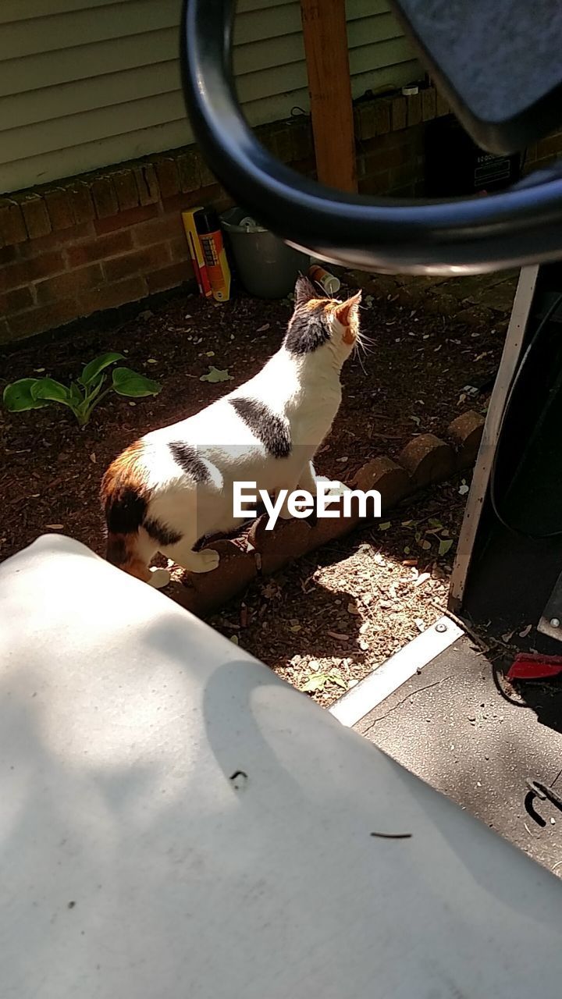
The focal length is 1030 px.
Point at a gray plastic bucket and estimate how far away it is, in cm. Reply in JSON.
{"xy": [262, 257], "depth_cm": 274.2}
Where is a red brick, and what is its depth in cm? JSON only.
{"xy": [56, 239], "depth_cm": 263.4}
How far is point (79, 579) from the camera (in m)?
1.149
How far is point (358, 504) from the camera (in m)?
1.984
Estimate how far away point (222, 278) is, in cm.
281.9
